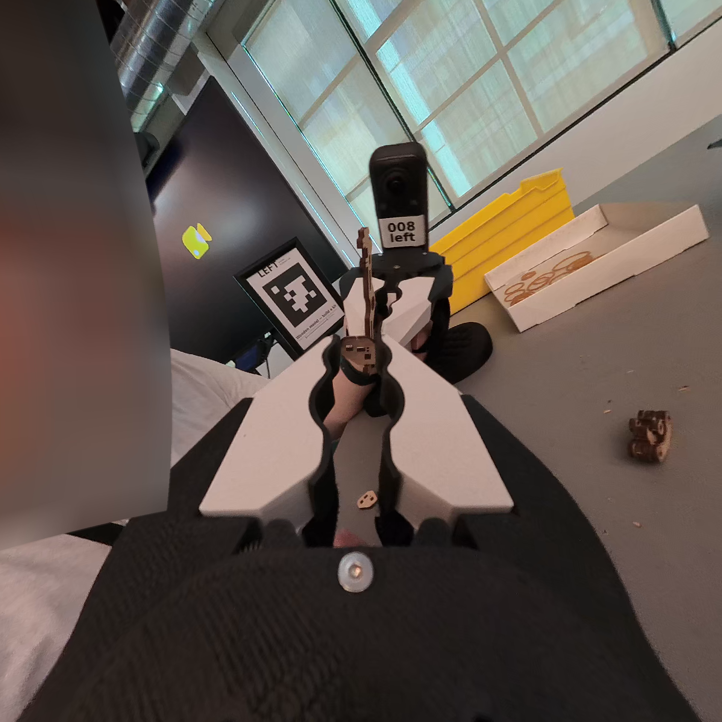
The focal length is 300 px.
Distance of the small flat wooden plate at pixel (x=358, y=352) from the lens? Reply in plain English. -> The camera is 15.9cm from the small flat wooden plate at pixel (x=358, y=352).
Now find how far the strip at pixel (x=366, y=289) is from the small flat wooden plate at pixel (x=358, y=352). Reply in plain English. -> ~3.3cm
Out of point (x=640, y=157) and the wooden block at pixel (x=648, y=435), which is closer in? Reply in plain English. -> I'd say the wooden block at pixel (x=648, y=435).
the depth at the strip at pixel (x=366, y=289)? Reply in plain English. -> The depth is 14.8cm.
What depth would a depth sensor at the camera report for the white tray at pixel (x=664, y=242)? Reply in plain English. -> Maybe 27.5cm.
